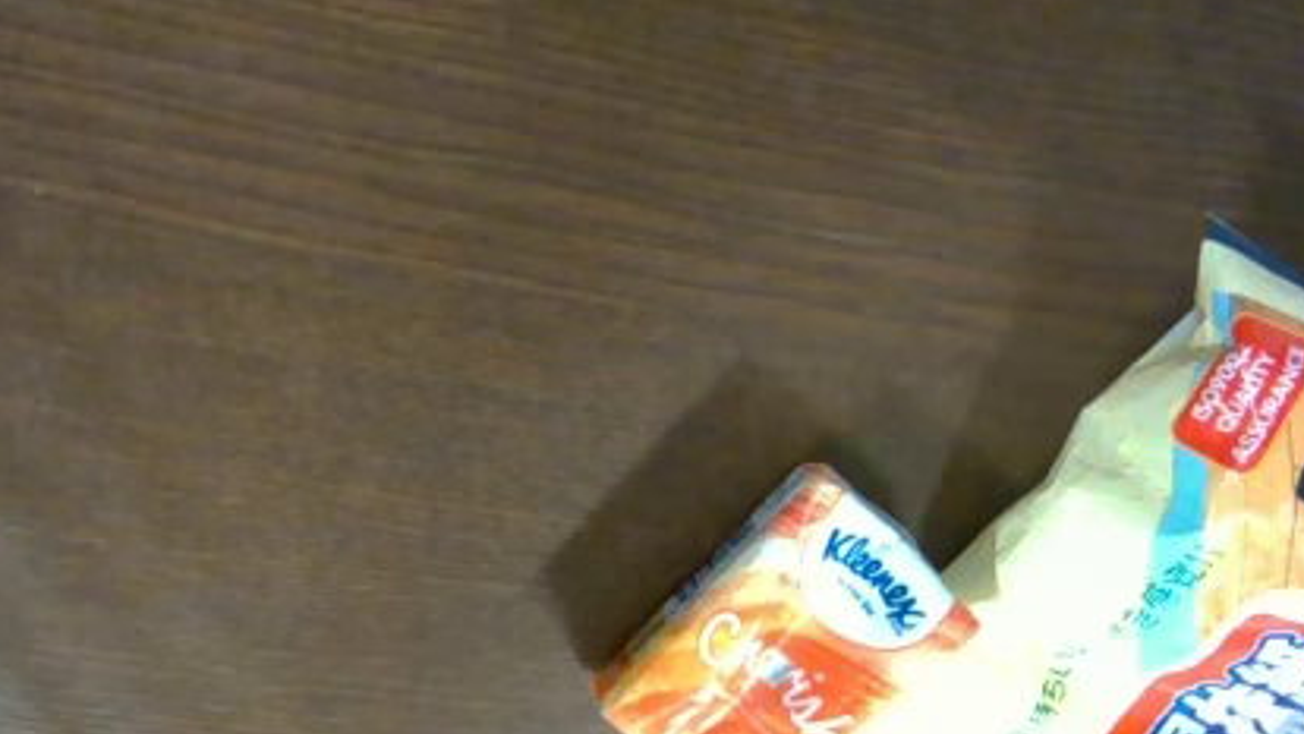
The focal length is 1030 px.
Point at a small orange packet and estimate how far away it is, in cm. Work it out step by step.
Pixel: (751, 675)
Opposite edges: (701, 573), (855, 727)
Apparent size = √((855 - 701)² + (727 - 573)²) = 218 px
Physical size ≈ 4.9 cm
Distance from the camera = focal length · physical size / apparent size = 1030 · 4.9 / 218 = 23.2 cm
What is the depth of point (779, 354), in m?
0.24
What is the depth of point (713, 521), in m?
0.25
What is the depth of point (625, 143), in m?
0.23
